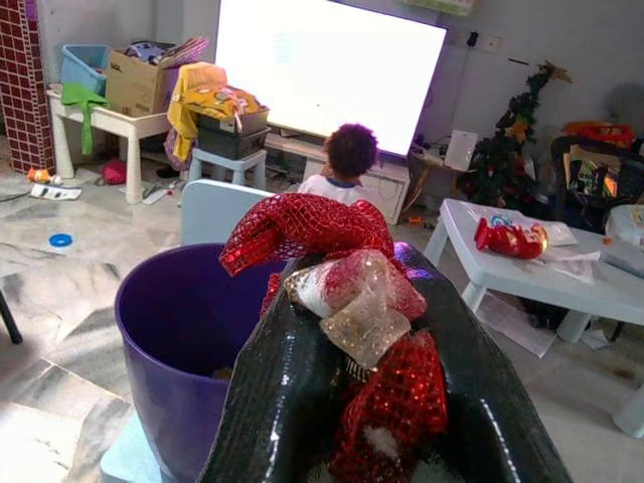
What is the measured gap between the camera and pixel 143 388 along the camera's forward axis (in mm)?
442

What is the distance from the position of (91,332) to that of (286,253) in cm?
131.7

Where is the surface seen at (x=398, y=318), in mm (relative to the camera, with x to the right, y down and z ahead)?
(12, 12, 61)

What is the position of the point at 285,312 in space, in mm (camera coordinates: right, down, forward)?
(-5, 12, 65)

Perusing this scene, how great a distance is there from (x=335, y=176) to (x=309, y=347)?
1435 mm

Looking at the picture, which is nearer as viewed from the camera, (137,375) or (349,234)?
(349,234)

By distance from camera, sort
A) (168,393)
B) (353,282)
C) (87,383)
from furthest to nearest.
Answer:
(87,383) > (168,393) > (353,282)

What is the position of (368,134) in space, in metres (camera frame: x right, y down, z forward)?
(0.173, -0.349, 1.412)

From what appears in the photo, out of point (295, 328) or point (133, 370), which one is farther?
point (133, 370)

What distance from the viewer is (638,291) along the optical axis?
1.12 meters

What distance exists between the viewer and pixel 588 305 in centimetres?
102.4

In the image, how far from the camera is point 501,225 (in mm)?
1131

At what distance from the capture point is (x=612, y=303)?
102.2 centimetres

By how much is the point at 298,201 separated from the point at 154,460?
0.70m

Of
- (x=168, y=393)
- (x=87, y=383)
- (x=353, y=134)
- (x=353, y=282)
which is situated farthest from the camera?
(x=353, y=134)

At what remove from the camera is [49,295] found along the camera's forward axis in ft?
4.20

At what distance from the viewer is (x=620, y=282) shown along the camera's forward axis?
114.0 cm

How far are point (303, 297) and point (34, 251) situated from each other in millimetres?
1718

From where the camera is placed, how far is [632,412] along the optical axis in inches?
48.64

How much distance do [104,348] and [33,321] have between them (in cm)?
23.3

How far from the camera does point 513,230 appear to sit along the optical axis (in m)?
1.10

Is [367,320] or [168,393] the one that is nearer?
[367,320]

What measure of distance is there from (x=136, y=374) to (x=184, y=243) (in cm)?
35.5
